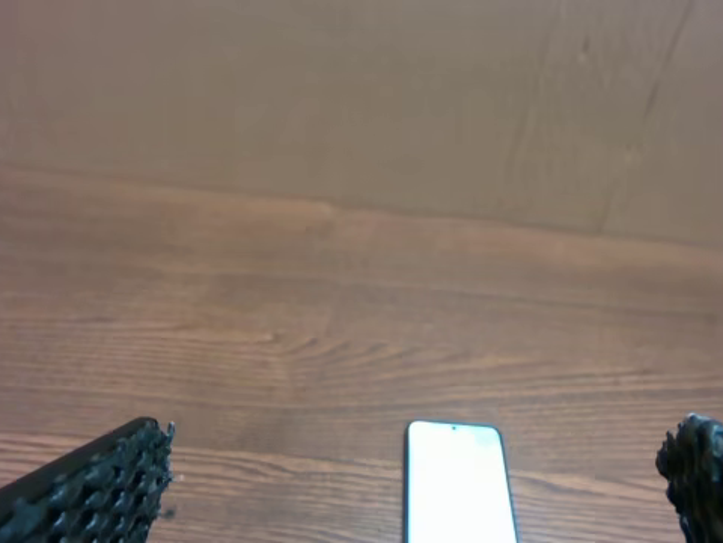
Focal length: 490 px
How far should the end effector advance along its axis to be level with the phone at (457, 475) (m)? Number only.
0.185
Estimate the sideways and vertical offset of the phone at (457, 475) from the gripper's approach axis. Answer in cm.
3.9 to the right, then 21.9 down
